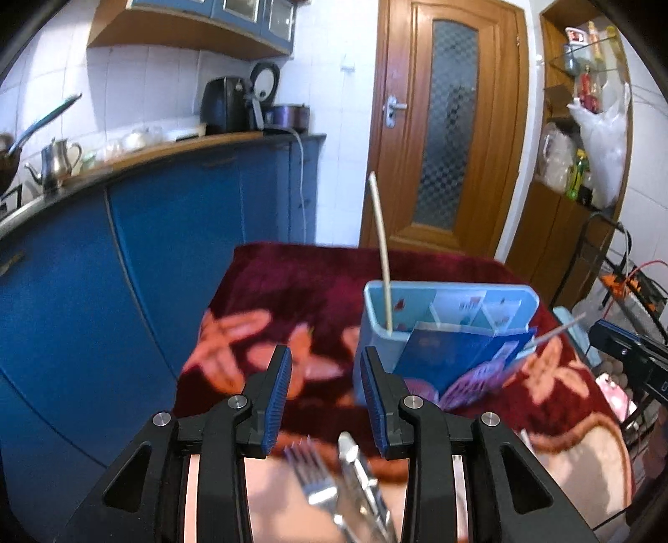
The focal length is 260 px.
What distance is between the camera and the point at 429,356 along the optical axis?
17.3 cm

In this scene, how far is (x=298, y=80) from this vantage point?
1.140 metres

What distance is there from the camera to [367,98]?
1121 mm

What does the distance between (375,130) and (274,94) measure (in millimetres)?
640

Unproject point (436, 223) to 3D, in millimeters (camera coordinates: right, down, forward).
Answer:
(633, -365, 1393)

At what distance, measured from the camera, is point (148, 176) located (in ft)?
1.383

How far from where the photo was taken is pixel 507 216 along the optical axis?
3.956 ft

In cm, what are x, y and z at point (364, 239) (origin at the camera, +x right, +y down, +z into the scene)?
(22.3, -28.3, 156.9)

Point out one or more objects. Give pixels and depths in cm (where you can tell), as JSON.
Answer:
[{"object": "light blue divided utensil holder", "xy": [451, 293], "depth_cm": 22.2}, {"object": "fork", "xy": [313, 472], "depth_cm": 17.0}, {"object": "pale handle", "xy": [560, 330]}]

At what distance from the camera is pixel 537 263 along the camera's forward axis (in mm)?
876

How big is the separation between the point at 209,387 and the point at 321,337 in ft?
0.468

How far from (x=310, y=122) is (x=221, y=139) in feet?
2.930

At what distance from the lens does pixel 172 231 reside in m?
0.547

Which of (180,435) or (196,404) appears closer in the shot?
(180,435)

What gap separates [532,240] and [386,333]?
48.62 inches

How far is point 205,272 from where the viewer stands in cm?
71.9

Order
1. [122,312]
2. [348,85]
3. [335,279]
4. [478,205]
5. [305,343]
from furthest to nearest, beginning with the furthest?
[478,205] → [348,85] → [122,312] → [335,279] → [305,343]

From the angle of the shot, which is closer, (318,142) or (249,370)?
(249,370)
